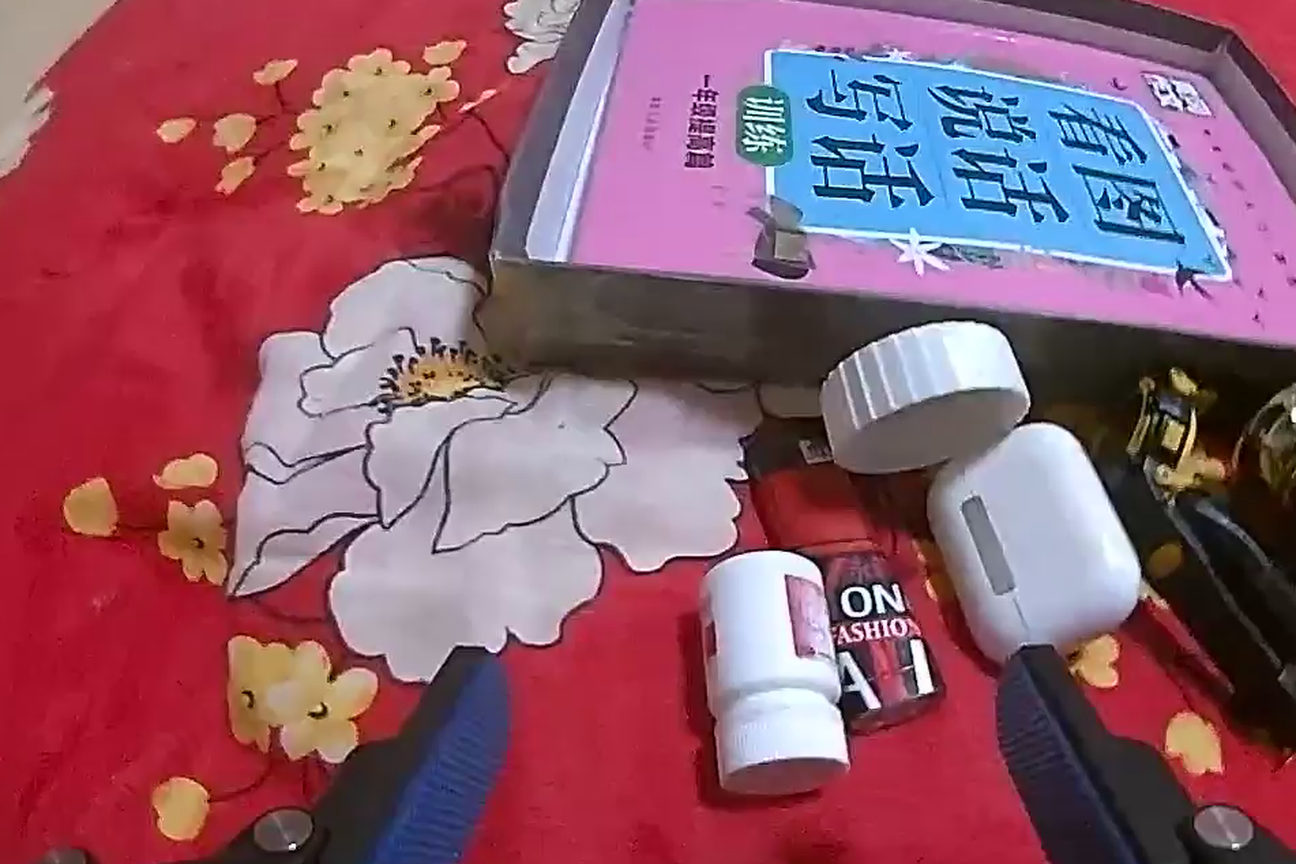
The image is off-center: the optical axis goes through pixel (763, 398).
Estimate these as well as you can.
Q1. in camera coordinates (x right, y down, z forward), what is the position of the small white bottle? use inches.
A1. (0.1, 1.8, 6.1)

